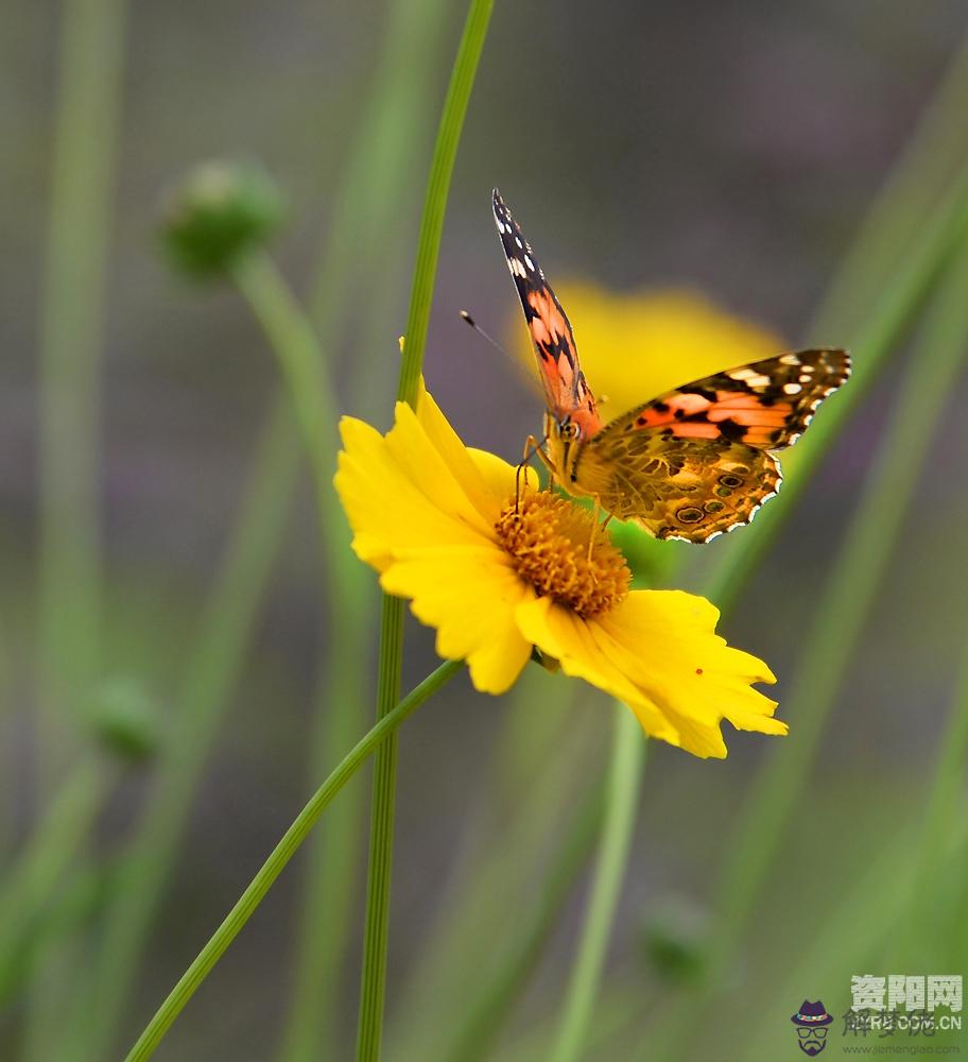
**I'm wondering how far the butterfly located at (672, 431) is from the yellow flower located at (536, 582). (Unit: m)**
about 0.026 metres

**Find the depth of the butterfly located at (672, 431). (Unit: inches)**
about 7.7 inches

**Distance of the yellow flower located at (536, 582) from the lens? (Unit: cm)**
about 17.8 centimetres

